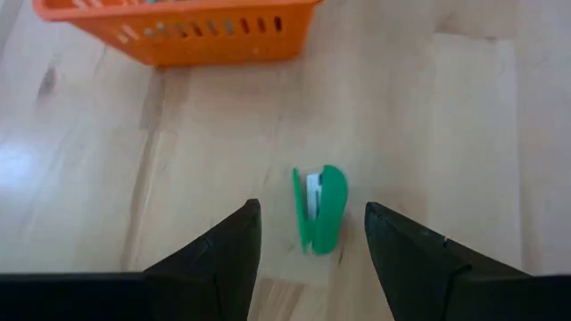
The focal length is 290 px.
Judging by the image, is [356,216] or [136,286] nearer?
[136,286]

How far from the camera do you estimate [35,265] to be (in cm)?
18.7

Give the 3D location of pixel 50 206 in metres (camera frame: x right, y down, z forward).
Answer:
(-0.166, 0.031, 0.199)

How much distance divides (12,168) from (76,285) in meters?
0.245

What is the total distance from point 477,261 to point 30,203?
0.854 feet

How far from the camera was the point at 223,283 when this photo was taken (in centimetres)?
6.4

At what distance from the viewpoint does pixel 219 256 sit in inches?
2.59

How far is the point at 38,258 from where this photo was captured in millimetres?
189

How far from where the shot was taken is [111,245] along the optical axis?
192mm

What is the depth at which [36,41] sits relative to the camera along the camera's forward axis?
0.793 ft

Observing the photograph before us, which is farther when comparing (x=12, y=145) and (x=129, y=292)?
(x=12, y=145)

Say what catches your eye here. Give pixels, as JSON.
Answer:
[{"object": "orange bin", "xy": [178, 32]}]

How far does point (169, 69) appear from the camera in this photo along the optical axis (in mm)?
233

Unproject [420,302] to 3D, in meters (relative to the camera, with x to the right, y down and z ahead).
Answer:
(0.032, 0.034, 0.070)

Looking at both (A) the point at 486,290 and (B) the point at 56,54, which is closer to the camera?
(A) the point at 486,290

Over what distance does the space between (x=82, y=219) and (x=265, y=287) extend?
0.134 m

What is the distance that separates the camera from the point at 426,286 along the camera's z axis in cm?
6.7

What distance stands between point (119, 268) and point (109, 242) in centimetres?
1.9
